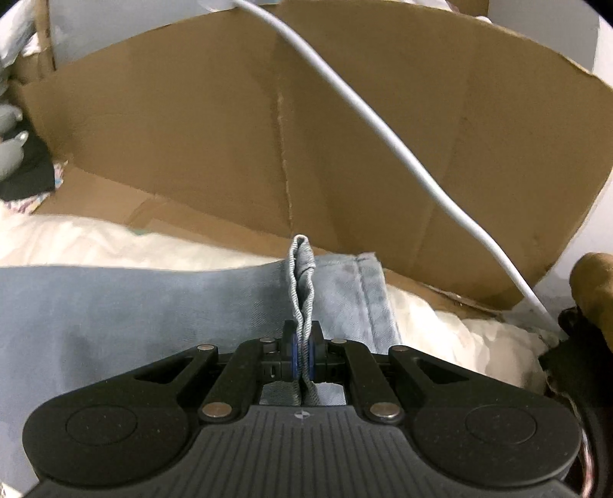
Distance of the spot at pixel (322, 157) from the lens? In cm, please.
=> 20.7 cm.
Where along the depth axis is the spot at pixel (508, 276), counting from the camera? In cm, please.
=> 18.5 cm.
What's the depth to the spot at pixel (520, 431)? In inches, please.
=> 1.6 in.
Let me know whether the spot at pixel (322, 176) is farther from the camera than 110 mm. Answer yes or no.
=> Yes.
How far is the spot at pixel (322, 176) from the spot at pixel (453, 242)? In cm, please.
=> 11.3 cm.
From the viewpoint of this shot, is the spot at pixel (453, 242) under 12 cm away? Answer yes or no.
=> No.
